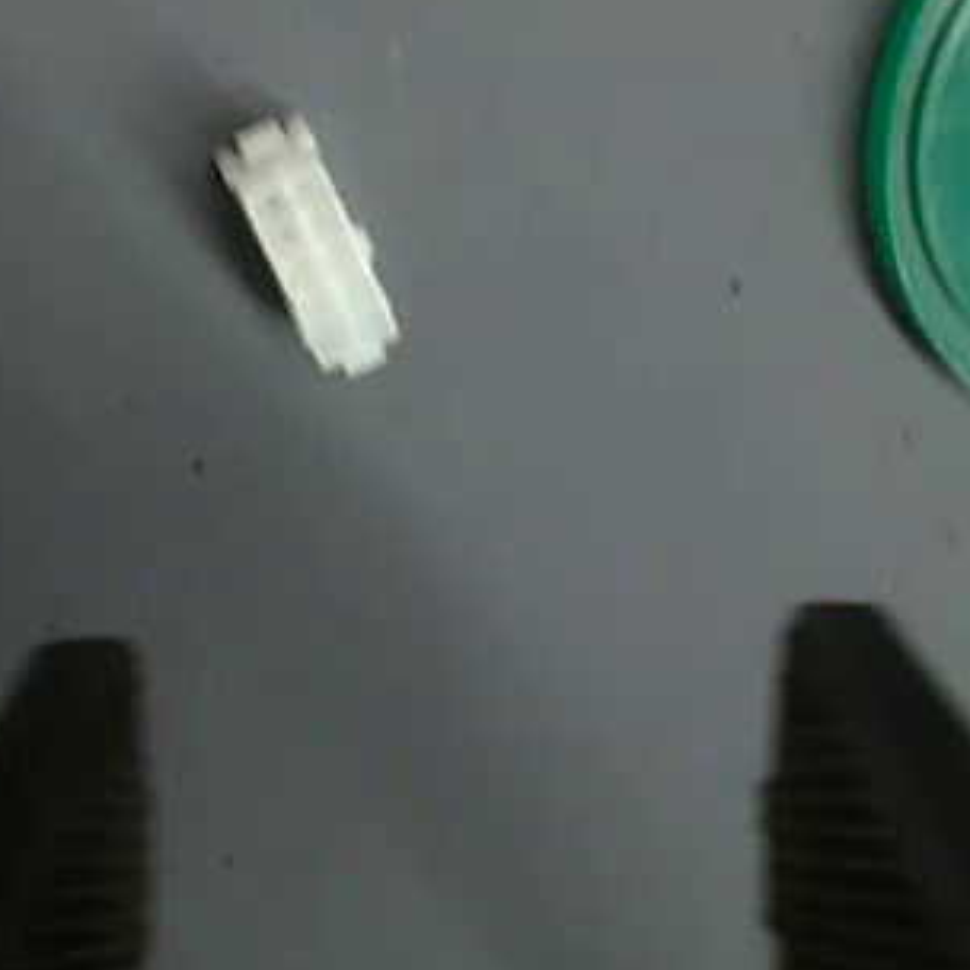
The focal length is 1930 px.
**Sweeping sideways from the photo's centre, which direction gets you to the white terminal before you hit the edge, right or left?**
left

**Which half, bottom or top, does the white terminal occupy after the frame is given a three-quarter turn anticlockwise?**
top

